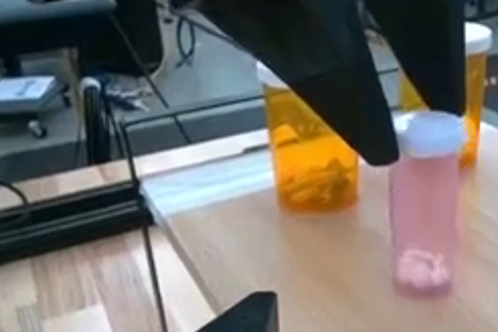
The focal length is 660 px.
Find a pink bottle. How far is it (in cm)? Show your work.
Position in the image: (424, 215)
Edge pixels: (420, 292), (427, 112)
Span in the image = √((427 − 420)² + (292 − 112)²) = 180 px
Real span ≈ 6.4 cm
Distance = focal length × real span ÷ span in the image = 660 × 6.4 ÷ 180 = 23.5 cm
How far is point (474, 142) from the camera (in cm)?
33.9
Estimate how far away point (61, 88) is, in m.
3.304
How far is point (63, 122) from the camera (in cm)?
315.1
